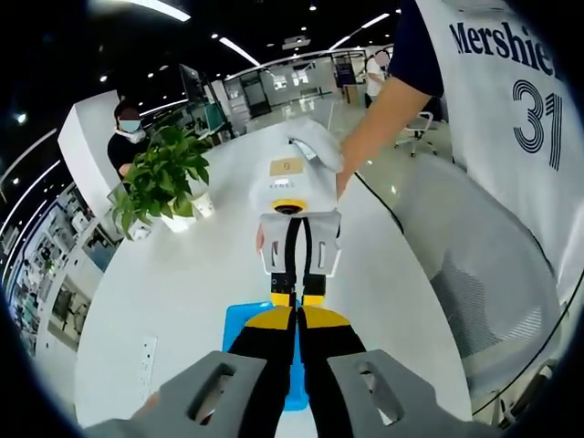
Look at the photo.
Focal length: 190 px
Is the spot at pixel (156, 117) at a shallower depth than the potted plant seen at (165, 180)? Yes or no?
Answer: No.
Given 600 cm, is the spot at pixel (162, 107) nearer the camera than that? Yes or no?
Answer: Yes.
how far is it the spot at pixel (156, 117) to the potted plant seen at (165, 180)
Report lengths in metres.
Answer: About 5.576 m.
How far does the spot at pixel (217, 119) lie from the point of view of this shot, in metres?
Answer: About 1.463 m.
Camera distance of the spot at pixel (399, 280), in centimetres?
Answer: About 28.7 cm.
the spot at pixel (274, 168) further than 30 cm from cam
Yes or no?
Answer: No.
